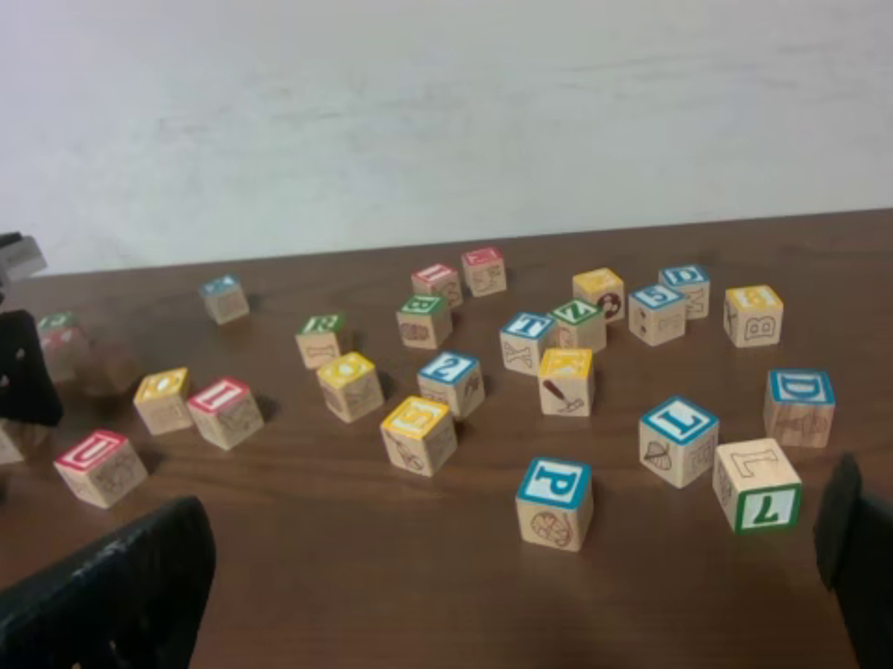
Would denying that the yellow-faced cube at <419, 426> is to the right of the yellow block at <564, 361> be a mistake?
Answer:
No
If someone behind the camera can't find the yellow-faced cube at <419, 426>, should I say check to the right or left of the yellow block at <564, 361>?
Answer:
Left
